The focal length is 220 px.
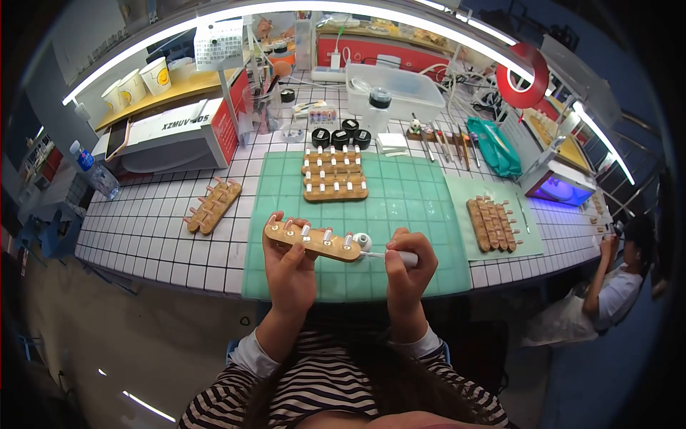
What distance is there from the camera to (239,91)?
1.303 ft

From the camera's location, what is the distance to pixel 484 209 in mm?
376

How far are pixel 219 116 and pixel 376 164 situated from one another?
0.328 meters

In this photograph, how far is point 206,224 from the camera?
0.347 meters

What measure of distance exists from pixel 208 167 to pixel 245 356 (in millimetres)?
387

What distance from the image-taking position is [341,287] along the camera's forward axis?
330mm

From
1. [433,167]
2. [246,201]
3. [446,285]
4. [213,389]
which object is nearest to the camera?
[213,389]

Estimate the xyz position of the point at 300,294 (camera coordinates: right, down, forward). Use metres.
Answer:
(-0.045, 0.092, 0.273)

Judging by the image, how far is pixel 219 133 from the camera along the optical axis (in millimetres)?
347

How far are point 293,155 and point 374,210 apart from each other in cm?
20.2

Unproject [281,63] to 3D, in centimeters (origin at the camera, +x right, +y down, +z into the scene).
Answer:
(-10.9, -32.2, 35.0)

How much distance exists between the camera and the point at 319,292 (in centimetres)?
32.1

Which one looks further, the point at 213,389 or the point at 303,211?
the point at 303,211

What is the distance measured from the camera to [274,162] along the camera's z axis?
1.401 feet

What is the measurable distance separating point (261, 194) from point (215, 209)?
0.090 metres

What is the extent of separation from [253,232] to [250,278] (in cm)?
8.0

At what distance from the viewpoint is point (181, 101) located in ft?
1.069

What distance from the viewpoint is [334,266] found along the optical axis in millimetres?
344

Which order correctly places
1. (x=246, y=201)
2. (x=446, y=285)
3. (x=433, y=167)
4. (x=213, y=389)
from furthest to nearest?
(x=433, y=167), (x=246, y=201), (x=446, y=285), (x=213, y=389)

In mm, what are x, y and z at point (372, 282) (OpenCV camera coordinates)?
(58, 93, 336)

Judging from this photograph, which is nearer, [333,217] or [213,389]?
[213,389]

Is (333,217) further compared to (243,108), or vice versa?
(243,108)

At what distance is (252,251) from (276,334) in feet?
0.451
